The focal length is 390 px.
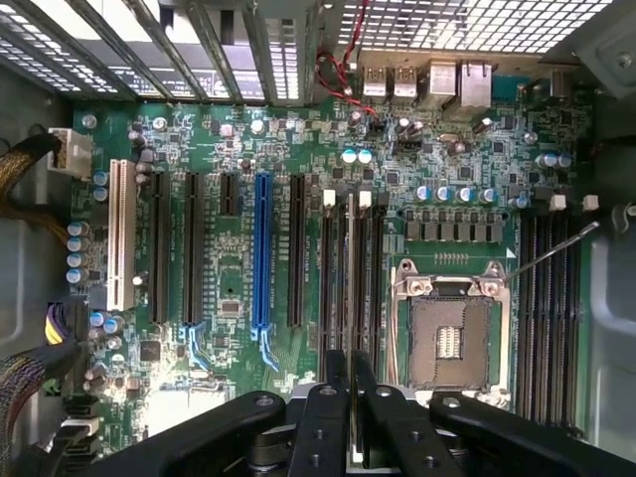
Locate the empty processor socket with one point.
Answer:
[448,333]

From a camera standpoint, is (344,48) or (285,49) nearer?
(285,49)

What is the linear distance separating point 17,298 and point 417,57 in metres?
0.246

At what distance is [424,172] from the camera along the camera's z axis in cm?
24.1

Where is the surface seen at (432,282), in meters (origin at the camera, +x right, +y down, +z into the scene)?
(0.071, 0.024, 0.240)

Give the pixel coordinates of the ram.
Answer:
[351,278]

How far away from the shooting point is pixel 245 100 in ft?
0.765

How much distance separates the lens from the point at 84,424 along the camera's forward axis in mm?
226

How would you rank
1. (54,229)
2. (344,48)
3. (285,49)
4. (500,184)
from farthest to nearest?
(500,184)
(54,229)
(344,48)
(285,49)

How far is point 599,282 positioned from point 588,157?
0.079 metres

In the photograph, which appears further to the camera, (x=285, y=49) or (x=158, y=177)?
(x=158, y=177)

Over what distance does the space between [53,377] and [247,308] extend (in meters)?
0.102

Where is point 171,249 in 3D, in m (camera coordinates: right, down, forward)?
(-0.088, 0.004, 0.235)

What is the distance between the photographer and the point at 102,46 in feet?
0.552

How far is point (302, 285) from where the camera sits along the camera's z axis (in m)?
0.235

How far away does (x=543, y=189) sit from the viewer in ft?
0.787

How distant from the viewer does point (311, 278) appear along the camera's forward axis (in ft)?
0.782

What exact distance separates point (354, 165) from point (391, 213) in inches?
1.45

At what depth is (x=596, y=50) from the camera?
0.185 m
